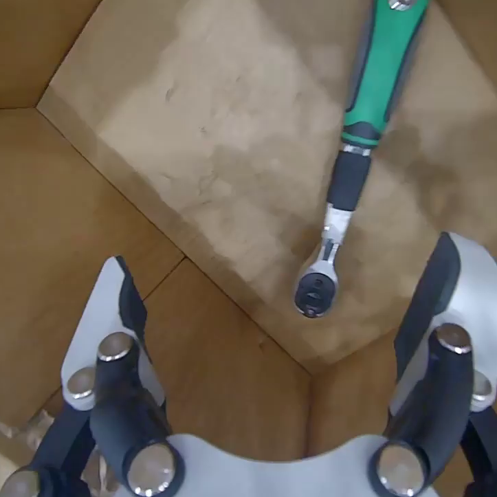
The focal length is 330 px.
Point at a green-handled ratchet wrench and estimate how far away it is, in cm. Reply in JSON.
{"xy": [394, 20], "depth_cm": 15.8}
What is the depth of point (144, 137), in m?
0.218
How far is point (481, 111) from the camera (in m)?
0.185
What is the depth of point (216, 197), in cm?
22.9
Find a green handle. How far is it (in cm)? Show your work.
Location: (385, 48)
Edges: (357, 52), (408, 68)
Span in pixels = sqrt((408 - 357)^2 + (68 - 52)^2) = 53 px
Physical span ≈ 2.8 cm
Distance from the camera = focal length * physical span / span in pixels = 330 * 2.8 / 53 = 17.4 cm
